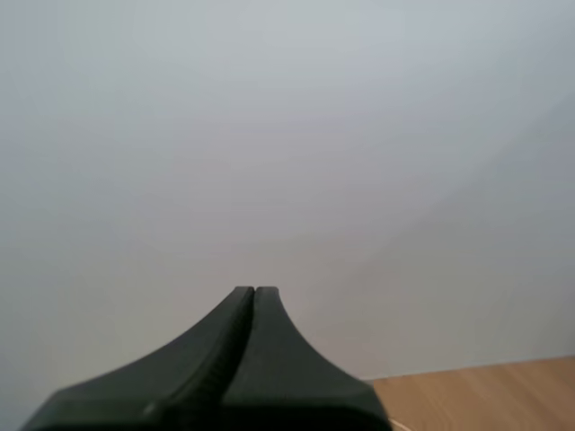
Q: How long would a straight line from point (124,37) to point (532,133) be, in centimeters? Number only.
A: 58.3
Q: What is the depth value of point (273,156), in centimeters? Number only.
A: 48.3
Q: i need the depth for point (436,281)
Report lengths in centimeters. Number only.
A: 55.9
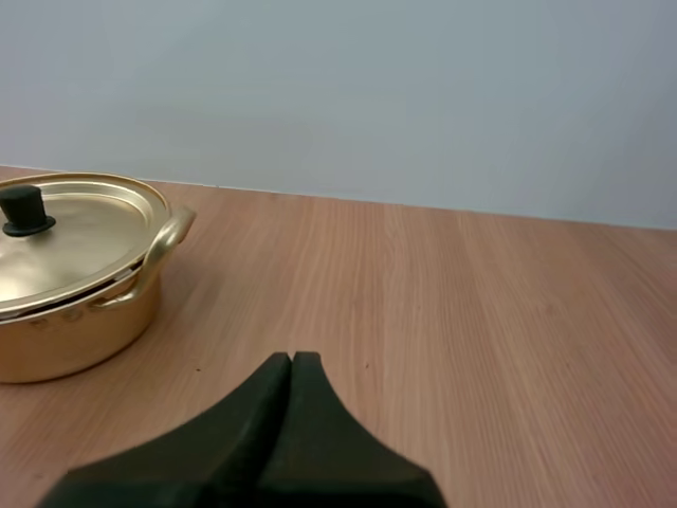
Q: How long would a straight line from point (56,150) to point (651,296) be, in centimeters? Number only.
A: 65.3
Q: What is the depth value of point (418,55), in centimeters? Number only.
A: 39.4
Q: i need the depth for point (651,296)
Report lengths in centimeters. Number only.
A: 36.8
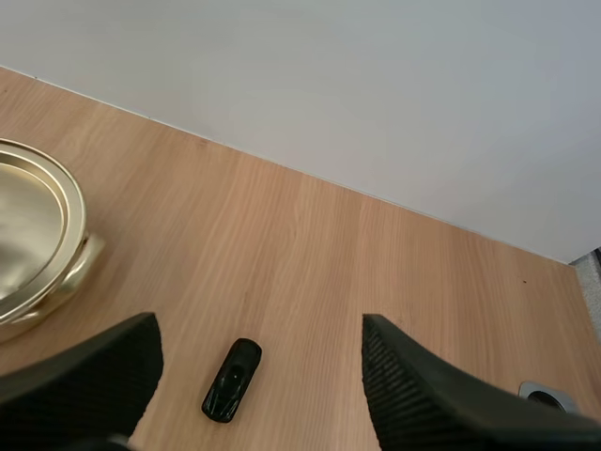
Q: How long would a straight line from point (455,101) to point (536,310) be, in centimeters? Number only.
A: 28.6
Q: What is the depth value of point (455,101), in centimeters? Number only.
A: 35.6
Q: i need the depth for point (536,310)
Report lengths in centimeters. Number only.
A: 45.2
